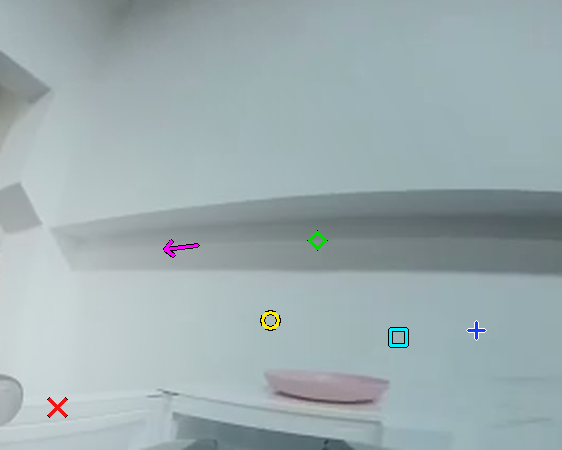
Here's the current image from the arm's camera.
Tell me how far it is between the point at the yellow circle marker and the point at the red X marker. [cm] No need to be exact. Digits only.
66
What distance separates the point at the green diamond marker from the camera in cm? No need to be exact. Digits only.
93
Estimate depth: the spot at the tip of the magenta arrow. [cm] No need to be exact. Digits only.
111
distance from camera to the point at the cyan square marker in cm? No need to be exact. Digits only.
76
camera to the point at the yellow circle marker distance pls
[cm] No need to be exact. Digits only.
89
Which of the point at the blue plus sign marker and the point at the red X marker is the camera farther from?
point at the blue plus sign marker
